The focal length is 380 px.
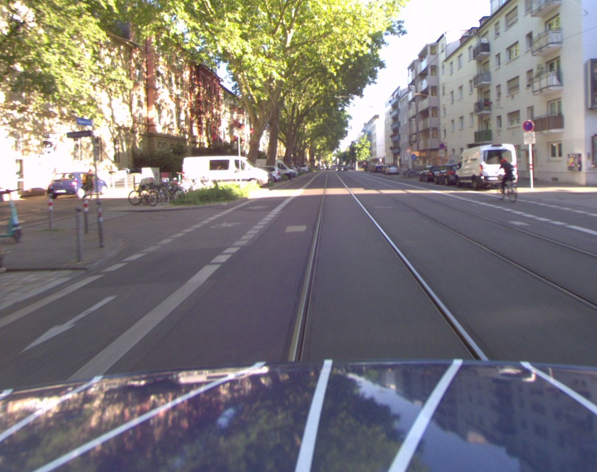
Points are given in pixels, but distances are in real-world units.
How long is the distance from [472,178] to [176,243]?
18.0 meters

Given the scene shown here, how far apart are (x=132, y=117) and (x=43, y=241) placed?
26.5 meters

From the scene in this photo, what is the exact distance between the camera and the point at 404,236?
8.45 meters

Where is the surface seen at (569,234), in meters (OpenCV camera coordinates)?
(6.23, -0.04, 8.43)

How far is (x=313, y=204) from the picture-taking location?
15907mm

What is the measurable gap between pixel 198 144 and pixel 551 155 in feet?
133

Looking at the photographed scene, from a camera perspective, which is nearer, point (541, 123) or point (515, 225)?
point (515, 225)

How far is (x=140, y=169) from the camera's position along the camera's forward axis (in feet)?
109

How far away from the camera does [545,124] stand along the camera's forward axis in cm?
2281

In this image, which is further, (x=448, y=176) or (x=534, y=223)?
(x=448, y=176)

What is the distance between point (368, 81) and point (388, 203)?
53.0 feet

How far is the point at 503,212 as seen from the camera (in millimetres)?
12090

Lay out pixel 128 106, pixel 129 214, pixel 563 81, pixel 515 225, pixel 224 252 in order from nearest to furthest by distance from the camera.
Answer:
1. pixel 224 252
2. pixel 515 225
3. pixel 129 214
4. pixel 563 81
5. pixel 128 106

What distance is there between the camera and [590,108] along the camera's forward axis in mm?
19815

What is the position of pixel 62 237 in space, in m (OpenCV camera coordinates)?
(-6.26, -0.06, 11.01)

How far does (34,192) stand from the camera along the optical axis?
2345 cm

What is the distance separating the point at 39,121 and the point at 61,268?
20.7 meters

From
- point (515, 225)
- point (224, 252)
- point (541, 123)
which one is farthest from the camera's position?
point (541, 123)

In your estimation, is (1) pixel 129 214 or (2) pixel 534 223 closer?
(2) pixel 534 223

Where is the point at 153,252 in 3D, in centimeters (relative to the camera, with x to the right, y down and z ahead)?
(-310, 29, 883)

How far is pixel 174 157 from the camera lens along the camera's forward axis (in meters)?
33.9

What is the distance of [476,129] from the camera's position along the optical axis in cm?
3553

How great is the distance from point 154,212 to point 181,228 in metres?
4.79
